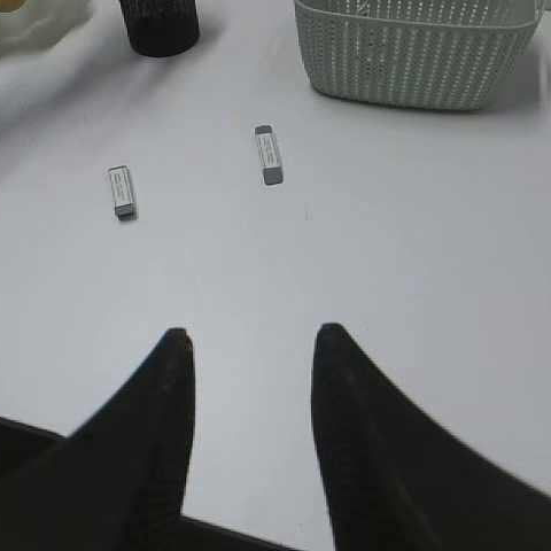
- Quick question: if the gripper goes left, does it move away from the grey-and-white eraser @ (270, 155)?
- Yes.
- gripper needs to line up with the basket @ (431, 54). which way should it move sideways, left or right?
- Right.
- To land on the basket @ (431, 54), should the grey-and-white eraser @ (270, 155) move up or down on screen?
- Up.
